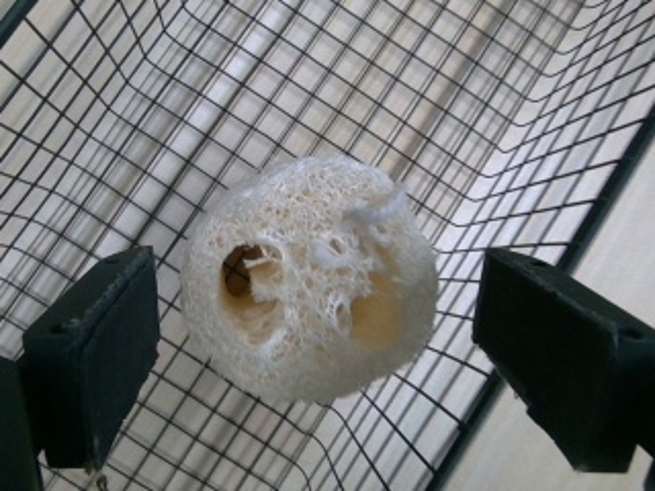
<question>Tell me how wide the loofah sponge is.
[a] 57 mm [b] 28 mm</question>
<answer>a</answer>
<question>Estimate the distance from the camera to the loofah sponge.
[a] 160 mm [b] 66 mm [c] 103 mm</question>
<answer>c</answer>
